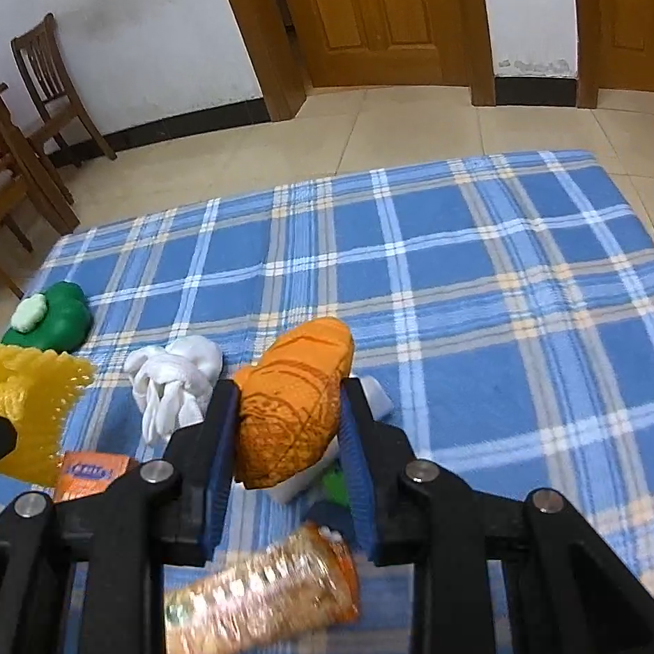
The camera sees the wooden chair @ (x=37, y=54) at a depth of 176.8cm.
